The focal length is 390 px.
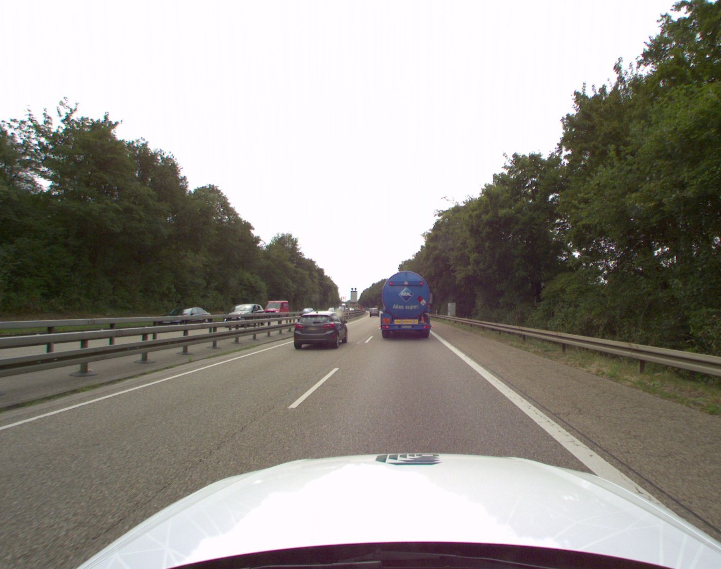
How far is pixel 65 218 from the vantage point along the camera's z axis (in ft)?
116

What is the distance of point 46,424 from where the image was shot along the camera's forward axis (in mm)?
5550

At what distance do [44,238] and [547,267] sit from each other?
3860cm

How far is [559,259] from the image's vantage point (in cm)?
2619

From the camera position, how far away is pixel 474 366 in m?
9.83

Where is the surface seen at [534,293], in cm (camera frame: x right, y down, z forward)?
(1354, 69, 2853)

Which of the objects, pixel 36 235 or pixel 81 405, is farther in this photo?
pixel 36 235

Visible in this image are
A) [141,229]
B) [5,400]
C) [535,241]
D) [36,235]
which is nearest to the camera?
[5,400]

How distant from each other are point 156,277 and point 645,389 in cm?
4594

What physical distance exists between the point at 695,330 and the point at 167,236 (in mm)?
40114

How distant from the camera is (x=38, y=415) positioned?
6.12m

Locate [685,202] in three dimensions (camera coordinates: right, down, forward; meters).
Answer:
(8.26, -2.06, 9.08)

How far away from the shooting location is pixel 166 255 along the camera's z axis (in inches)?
1766

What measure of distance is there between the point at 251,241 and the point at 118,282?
86.9ft

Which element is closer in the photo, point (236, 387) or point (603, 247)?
point (236, 387)

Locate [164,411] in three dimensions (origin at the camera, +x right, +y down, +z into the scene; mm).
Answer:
(-2878, 1898, 6058)

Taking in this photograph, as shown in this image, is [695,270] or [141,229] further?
[141,229]

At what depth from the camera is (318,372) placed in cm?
946

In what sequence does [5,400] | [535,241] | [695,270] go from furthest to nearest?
1. [535,241]
2. [695,270]
3. [5,400]

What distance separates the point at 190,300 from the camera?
48.1 metres

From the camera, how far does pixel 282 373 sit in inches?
371

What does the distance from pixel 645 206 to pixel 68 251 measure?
122ft

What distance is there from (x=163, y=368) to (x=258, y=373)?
277cm
